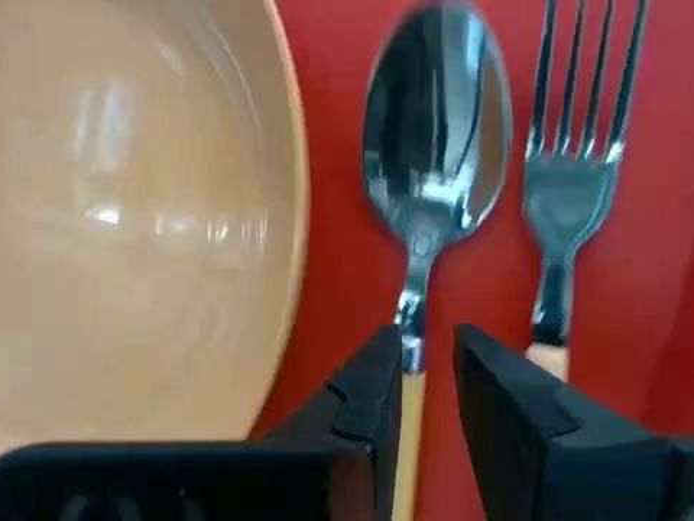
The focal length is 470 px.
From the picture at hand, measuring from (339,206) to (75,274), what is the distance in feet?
0.359

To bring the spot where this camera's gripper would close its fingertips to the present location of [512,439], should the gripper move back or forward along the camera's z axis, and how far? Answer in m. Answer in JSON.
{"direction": "back", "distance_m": 0.040}

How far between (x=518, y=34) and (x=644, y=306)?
7.9cm

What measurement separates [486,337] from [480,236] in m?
0.041

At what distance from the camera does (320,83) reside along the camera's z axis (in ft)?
0.476

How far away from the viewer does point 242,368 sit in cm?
14.7

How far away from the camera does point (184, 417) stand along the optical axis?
0.158 metres

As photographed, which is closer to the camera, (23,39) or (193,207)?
(193,207)

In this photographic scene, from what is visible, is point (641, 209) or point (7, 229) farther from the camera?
point (7, 229)

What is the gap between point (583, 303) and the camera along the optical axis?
0.119 m

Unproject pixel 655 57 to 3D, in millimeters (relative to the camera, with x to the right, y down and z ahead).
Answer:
(77, -51, 111)

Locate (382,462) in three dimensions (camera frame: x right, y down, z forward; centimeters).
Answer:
(0.5, 2.8, 6.4)

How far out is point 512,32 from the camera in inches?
4.82

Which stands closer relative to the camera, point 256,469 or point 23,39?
point 256,469

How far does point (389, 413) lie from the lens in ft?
0.239

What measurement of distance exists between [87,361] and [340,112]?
0.132 meters

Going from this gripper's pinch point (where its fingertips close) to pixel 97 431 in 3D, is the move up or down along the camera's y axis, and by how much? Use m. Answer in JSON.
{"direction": "down", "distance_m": 0.044}

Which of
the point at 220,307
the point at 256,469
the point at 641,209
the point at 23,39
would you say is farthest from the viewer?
the point at 23,39

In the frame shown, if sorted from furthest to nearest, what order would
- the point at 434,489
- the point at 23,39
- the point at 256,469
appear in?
the point at 23,39, the point at 434,489, the point at 256,469

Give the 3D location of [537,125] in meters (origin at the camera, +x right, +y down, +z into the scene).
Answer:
(0.049, -0.035, 0.118)

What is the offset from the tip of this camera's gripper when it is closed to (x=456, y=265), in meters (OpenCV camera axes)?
(0.012, -0.018, 0.023)

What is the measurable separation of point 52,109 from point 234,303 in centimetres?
10.8

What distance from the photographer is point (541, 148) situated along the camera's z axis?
0.385ft

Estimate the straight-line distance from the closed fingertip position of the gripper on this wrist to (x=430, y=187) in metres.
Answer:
0.041

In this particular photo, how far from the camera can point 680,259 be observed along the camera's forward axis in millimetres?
110

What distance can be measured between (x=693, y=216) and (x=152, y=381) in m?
0.173

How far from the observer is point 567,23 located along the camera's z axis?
0.118m
